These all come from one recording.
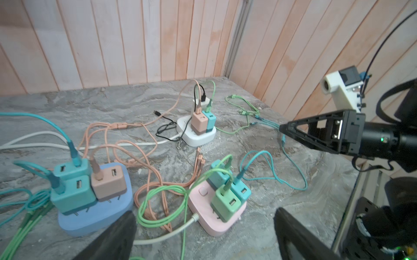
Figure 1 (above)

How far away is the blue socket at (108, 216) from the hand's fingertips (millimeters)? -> ~206 mm
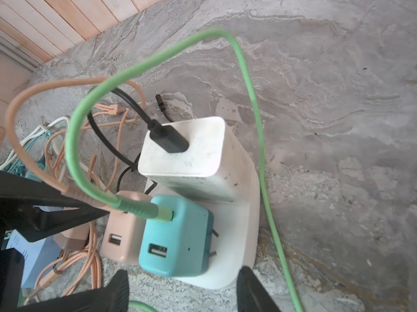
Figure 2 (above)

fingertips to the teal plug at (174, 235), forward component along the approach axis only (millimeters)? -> ~23 mm
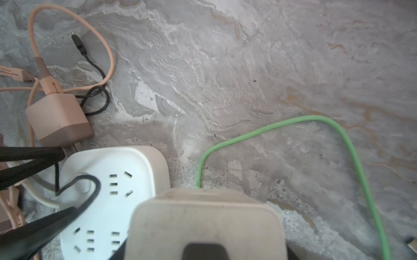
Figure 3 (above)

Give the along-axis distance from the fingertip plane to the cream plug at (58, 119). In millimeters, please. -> ~66 mm
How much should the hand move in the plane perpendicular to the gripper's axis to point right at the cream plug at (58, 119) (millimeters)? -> left: 130 mm, up: 31 mm
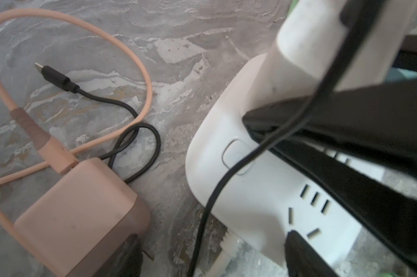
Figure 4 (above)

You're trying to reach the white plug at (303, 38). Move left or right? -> right
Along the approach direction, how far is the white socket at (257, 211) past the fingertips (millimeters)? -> ~11 mm
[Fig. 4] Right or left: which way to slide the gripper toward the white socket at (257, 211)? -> right
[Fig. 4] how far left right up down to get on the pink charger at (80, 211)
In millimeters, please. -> left: 62 mm, up: 12 mm
